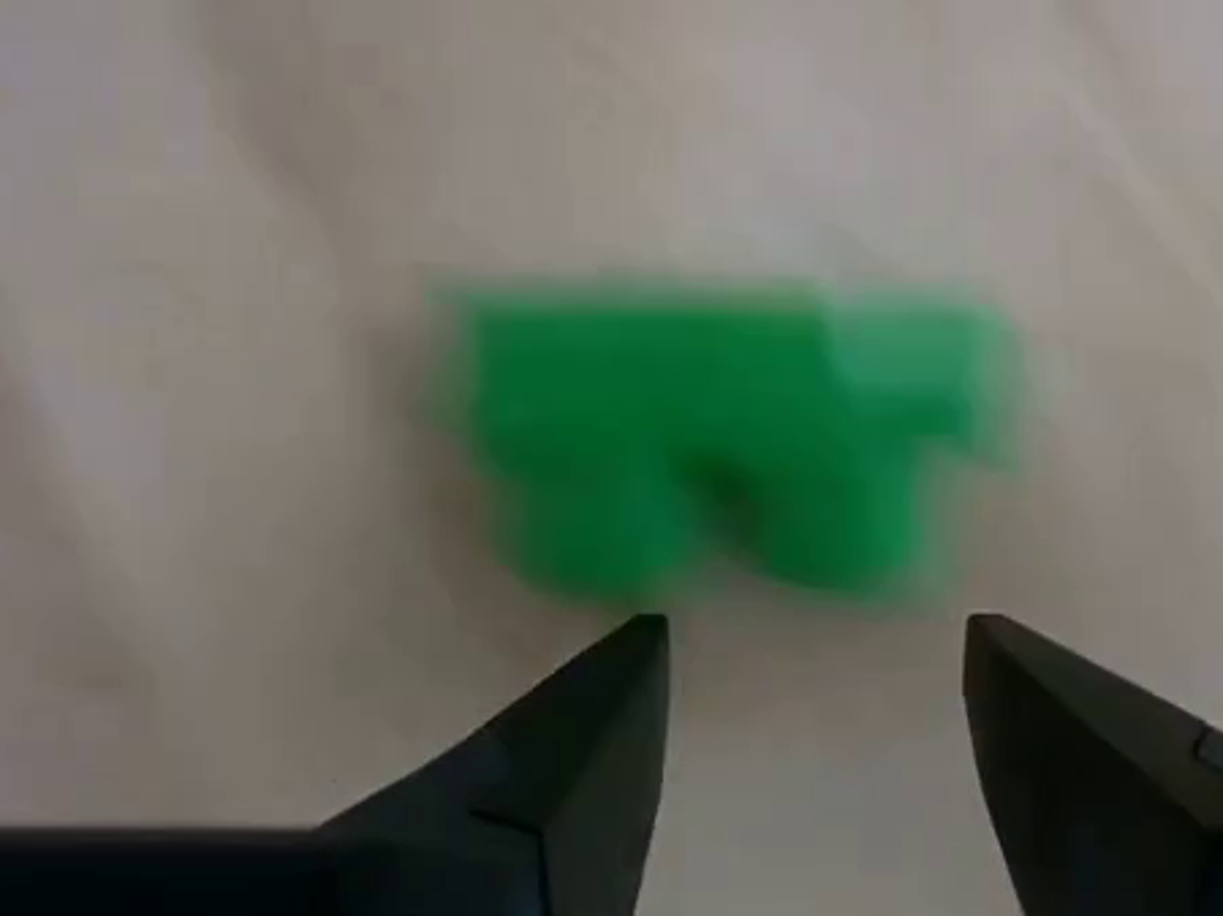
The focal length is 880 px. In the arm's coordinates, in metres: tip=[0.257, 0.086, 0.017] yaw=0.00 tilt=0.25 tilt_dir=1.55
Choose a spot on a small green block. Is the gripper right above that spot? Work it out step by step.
Small green block: at (724, 438)
Where the gripper would land: (802, 599)
Gap right in the image ≈ -0.012 m
Gap up in the image ≈ 0.026 m
Image right, in the arm's axes = (cos(yaw), sin(yaw)) = (cos(0.00), sin(0.00)) = (1.000, 0.000)
Image up, in the arm's axes = (-sin(yaw), cos(yaw)) = (0.000, 1.000)
Move = gap right · image right + gap up · image up = -0.012 · (1.000, 0.000) + 0.026 · (0.000, 1.000) = (-0.012, 0.026) m
Goal = tip + move = (0.257, 0.086) + (-0.012, 0.026) = (0.245, 0.112) m
Length of the move = √((-0.012)² + 0.026²) = 0.029 m
Lined up (within 0.02 m)? 0.029 ≥ 0.02, so no
